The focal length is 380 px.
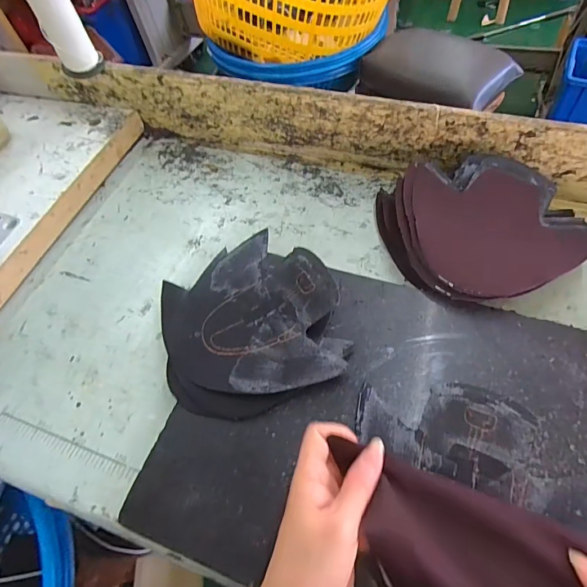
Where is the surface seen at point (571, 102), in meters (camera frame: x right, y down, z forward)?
(0.874, -0.600, 1.114)

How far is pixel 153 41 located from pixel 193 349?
2033mm

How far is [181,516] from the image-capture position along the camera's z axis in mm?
337

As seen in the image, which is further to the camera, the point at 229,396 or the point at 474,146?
the point at 474,146

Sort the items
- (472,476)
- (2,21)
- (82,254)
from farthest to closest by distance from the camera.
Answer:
(2,21), (82,254), (472,476)

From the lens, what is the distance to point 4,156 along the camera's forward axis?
0.611 m

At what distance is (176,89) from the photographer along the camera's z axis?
22.39 inches

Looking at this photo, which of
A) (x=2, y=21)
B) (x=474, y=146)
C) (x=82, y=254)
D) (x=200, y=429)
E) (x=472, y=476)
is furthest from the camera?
(x=2, y=21)

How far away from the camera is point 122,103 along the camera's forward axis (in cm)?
63.6

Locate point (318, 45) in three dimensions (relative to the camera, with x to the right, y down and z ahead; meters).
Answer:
(0.069, -0.663, 0.976)

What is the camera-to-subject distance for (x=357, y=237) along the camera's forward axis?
50.7 centimetres

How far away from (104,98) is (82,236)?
258 millimetres

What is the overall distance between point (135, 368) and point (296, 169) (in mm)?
365

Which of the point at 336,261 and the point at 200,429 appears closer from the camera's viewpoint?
the point at 200,429

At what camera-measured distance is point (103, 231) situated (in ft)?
1.834

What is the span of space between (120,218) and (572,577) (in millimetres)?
611

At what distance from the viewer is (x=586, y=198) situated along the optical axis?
1.600ft

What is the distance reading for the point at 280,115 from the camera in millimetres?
544

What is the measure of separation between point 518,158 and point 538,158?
0.077 feet

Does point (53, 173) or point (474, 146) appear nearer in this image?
point (474, 146)

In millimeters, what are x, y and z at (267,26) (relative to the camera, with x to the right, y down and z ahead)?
(-68, -700, 962)

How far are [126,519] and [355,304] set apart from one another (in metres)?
0.287

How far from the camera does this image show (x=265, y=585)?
248 mm
